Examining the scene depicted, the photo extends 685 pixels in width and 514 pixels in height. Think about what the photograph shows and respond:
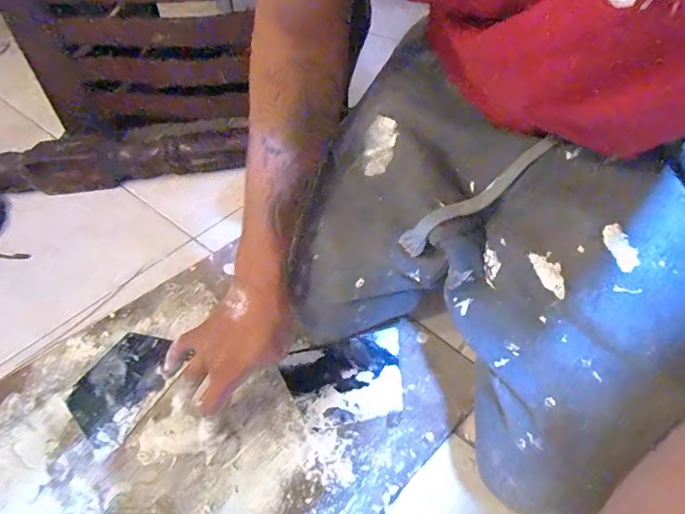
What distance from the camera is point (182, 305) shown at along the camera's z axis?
546 mm

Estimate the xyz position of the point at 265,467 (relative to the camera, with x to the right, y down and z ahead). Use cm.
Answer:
(-7.1, 19.6, 40.0)

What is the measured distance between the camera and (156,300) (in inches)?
21.92

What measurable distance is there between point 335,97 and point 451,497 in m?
0.373

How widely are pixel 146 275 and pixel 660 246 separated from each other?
0.576 metres

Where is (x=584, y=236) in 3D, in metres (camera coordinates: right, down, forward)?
(0.175, -0.015, 0.310)

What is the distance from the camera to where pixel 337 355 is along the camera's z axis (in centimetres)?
47.8

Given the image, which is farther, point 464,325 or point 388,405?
point 388,405

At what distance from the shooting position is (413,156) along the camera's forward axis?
0.390 metres

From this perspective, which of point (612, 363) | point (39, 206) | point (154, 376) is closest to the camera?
point (612, 363)

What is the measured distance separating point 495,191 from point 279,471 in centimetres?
31.5

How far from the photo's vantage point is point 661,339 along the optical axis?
270mm

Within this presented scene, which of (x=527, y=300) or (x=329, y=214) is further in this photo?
(x=329, y=214)

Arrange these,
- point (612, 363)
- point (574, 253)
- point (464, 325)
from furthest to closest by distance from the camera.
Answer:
point (464, 325)
point (574, 253)
point (612, 363)

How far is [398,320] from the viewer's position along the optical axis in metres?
0.503

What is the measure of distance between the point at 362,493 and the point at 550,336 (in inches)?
8.45

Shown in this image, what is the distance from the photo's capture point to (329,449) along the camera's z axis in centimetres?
40.7

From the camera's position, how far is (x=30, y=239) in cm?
69.1

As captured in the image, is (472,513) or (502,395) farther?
(472,513)

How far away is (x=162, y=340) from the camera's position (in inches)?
19.95

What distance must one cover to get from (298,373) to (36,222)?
1.818ft

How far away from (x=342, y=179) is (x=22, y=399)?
1.379 ft

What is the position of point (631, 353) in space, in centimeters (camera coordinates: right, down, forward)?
(18.6, 6.2, 27.5)
